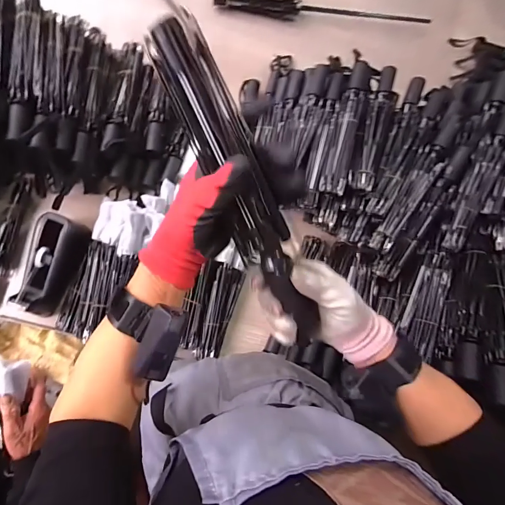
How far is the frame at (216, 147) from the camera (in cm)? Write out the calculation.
Endpoints: (164, 17), (312, 339)
Real span: about 31.1 cm
Span in the image = sqrt((312 - 164)^2 + (339 - 17)^2) = 354 px
Focal length: about 330 px
Distance = focal length * real span / span in the image = 330 * 31.1 / 354 = 29.0 cm
